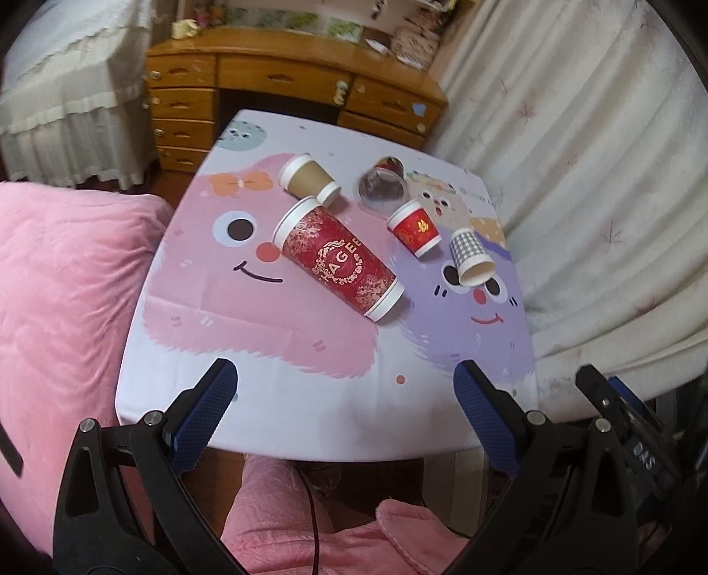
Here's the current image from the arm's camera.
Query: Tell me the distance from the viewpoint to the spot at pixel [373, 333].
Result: 0.375 metres
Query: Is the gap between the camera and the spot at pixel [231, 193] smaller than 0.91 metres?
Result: Yes
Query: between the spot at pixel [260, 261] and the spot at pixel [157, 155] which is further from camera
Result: The spot at pixel [157, 155]
